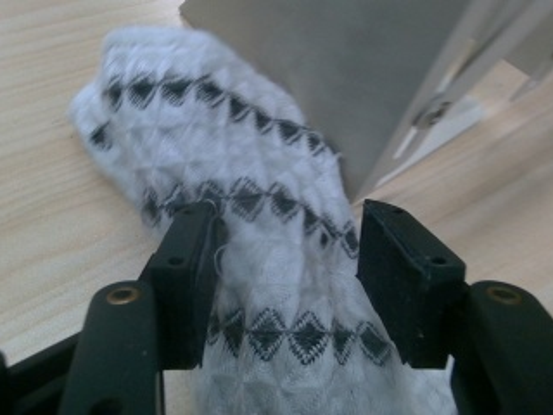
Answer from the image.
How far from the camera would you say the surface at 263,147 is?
Around 11.7 cm
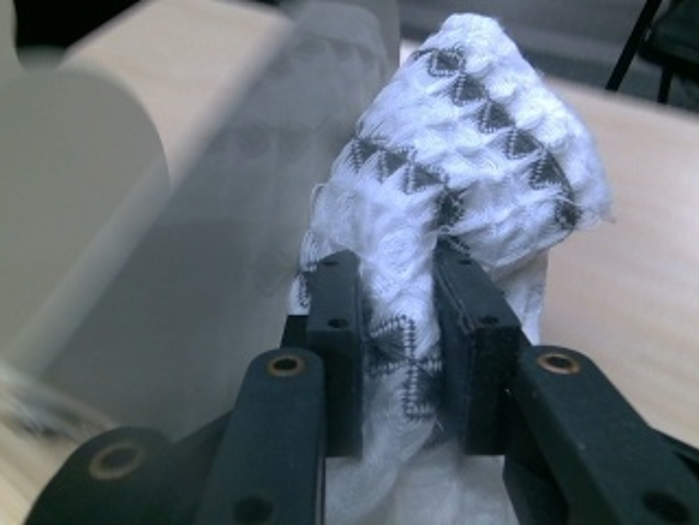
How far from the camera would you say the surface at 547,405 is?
Around 6.0 cm
